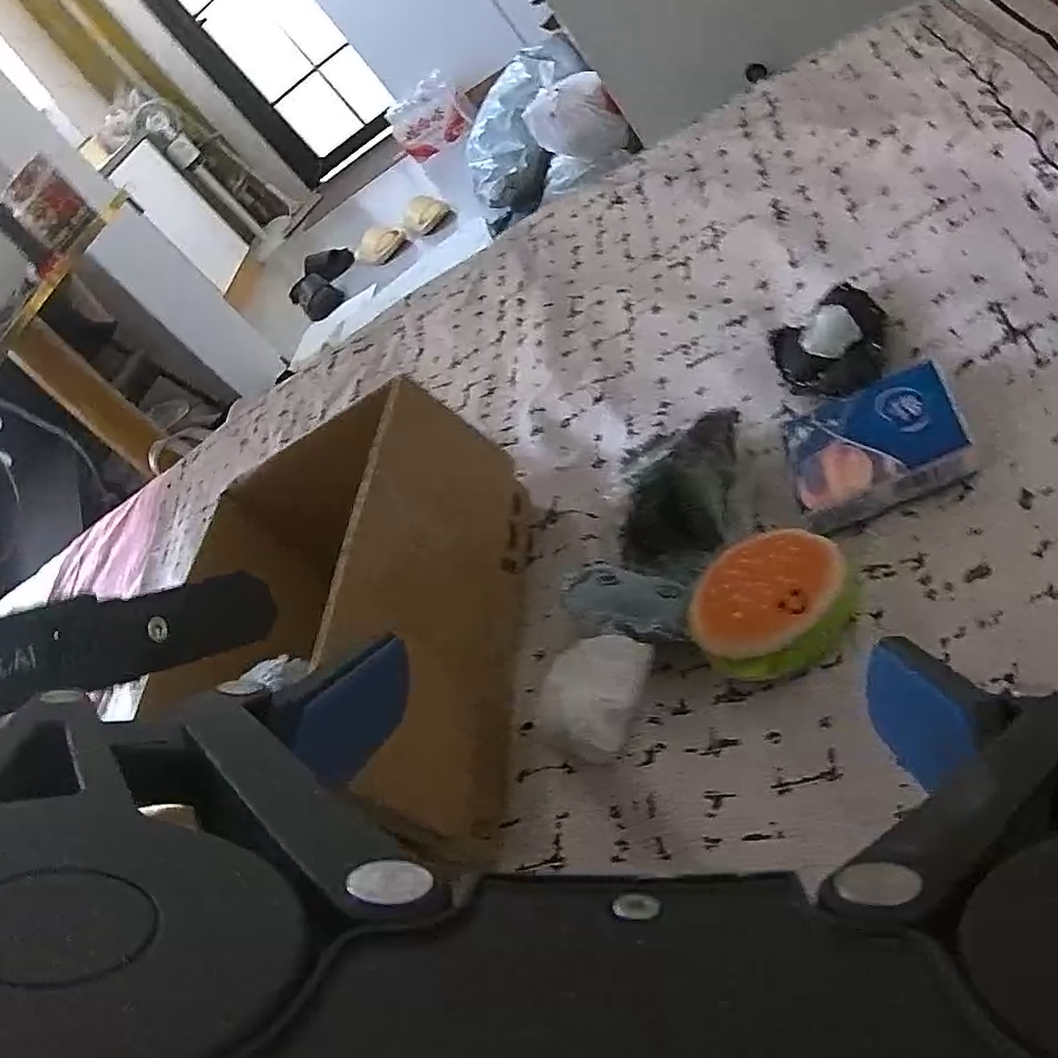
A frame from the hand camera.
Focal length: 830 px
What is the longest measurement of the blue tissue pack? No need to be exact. 7 cm
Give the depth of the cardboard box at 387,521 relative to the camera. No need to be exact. 31 cm
